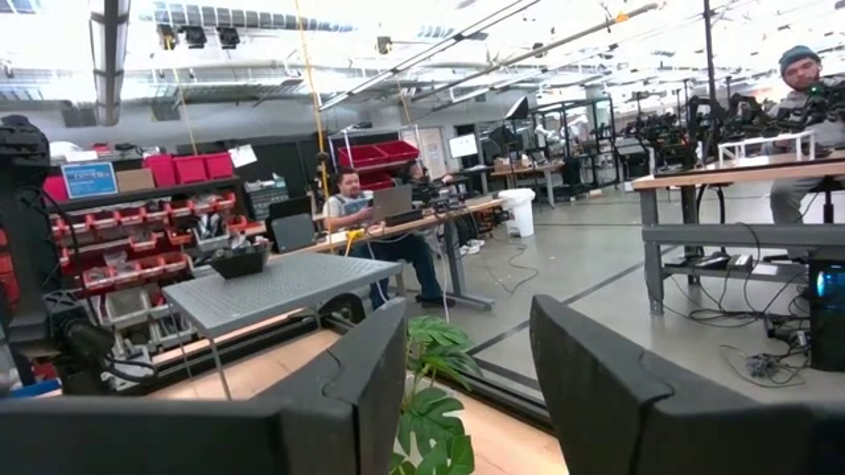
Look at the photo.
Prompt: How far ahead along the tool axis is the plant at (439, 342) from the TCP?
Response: 22 centimetres

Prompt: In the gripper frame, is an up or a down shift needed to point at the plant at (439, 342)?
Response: down

